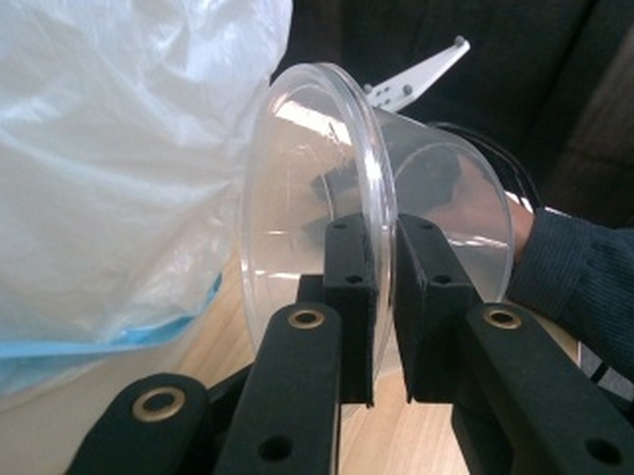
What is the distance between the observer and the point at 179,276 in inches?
7.60

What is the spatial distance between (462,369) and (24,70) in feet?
0.35

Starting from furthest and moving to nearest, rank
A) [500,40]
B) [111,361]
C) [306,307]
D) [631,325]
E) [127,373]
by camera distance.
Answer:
[500,40] > [631,325] > [127,373] > [111,361] > [306,307]

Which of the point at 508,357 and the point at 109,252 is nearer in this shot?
the point at 508,357

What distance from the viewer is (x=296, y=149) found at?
186 mm

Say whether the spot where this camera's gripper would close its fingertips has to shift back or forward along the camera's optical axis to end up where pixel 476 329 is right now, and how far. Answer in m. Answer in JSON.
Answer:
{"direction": "back", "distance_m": 0.044}

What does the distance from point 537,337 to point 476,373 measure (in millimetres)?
11

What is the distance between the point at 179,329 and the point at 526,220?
26.9 cm

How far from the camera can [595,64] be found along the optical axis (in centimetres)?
98.4

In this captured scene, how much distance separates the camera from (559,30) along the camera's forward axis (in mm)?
980

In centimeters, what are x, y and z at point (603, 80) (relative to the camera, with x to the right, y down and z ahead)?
(69.0, -38.0, 99.6)

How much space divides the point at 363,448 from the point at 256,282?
0.13 metres

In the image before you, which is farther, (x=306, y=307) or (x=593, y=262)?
(x=593, y=262)

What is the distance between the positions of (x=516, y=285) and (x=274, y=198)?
24.4cm

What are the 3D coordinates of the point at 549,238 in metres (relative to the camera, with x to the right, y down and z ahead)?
(0.181, 0.001, 0.325)

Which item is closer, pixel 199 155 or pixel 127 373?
pixel 199 155

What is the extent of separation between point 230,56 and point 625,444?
0.14 m

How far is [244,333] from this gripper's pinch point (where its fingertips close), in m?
0.21

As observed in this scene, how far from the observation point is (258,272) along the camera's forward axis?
204 millimetres

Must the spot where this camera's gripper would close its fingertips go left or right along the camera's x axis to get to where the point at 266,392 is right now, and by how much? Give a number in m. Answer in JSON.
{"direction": "left", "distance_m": 0.022}

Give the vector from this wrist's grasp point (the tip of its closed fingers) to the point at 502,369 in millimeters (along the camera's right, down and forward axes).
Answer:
(10, 11, -54)

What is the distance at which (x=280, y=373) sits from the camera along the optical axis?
0.199 feet

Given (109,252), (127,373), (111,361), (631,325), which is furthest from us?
(631,325)

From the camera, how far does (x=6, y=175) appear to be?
99mm

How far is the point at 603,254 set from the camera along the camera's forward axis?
31.6 cm

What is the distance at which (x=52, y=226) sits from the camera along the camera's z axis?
11.5 centimetres

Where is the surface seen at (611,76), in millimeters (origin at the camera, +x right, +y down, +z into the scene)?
(700, -385, 982)
